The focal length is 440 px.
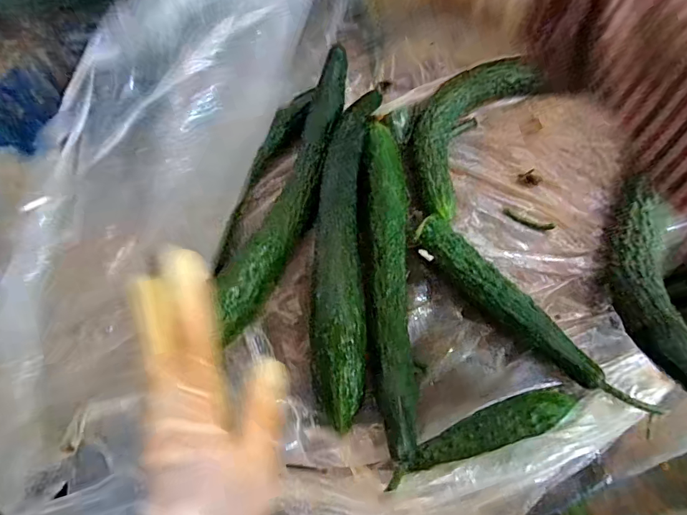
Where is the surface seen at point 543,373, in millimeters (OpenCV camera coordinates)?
(148, 86, 327)

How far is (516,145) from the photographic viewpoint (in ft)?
1.367

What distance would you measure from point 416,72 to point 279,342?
294mm

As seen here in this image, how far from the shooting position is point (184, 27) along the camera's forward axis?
210 millimetres

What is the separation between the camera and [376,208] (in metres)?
0.357

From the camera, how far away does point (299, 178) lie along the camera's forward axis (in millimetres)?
379

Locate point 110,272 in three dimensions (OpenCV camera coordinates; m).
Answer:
(-0.127, 0.008, 0.240)

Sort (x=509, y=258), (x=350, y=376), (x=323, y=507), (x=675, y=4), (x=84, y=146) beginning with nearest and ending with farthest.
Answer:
(x=675, y=4) < (x=84, y=146) < (x=323, y=507) < (x=350, y=376) < (x=509, y=258)

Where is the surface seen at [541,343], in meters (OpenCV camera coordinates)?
(0.146, 0.064, 0.327)

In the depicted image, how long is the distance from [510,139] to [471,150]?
0.133 ft

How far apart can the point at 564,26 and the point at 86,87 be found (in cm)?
20.6

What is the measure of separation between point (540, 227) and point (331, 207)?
0.601ft

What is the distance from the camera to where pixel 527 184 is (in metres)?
0.398

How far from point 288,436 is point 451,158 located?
278mm

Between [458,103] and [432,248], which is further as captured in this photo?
[458,103]

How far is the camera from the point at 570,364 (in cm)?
32.0

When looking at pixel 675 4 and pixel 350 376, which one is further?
pixel 350 376

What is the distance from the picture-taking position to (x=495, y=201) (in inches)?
15.51

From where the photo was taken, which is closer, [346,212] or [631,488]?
[346,212]

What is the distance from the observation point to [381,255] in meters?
0.347

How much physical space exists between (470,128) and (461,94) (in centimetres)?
3.7

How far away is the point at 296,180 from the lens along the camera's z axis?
1.246ft

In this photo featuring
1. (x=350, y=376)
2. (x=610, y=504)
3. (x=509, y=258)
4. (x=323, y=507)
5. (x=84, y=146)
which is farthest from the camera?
(x=610, y=504)
